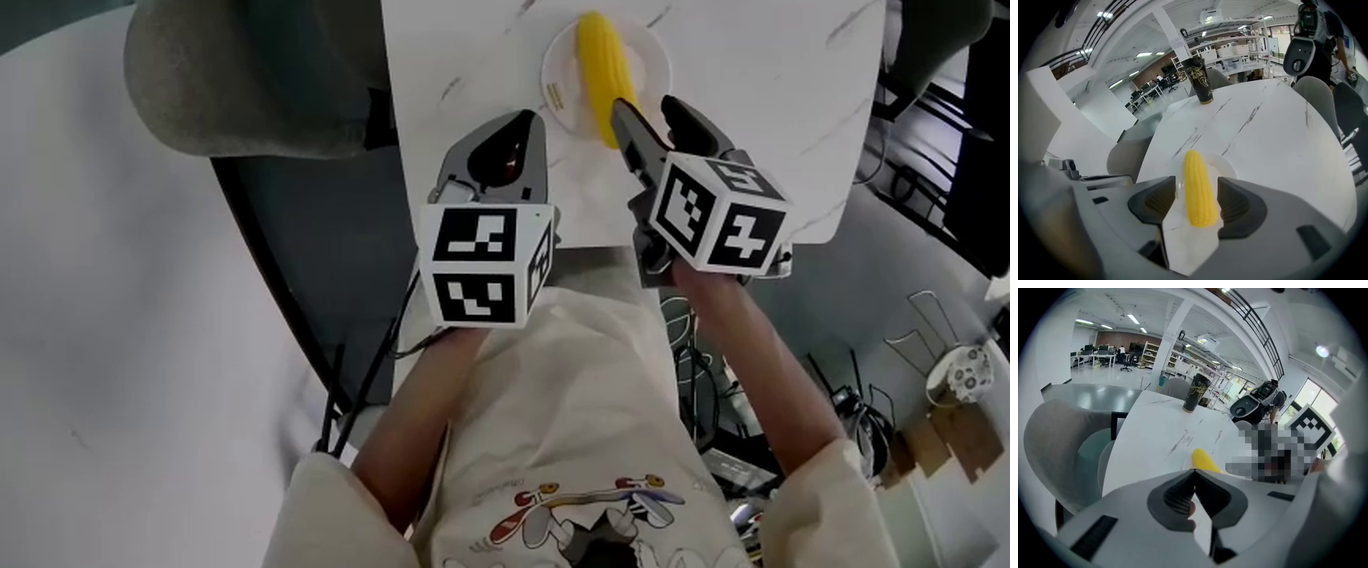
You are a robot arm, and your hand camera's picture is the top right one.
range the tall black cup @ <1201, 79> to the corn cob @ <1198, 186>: 0.333 m.
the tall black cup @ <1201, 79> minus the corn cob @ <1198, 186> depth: 0.145 m.
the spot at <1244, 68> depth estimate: 1.546 m.
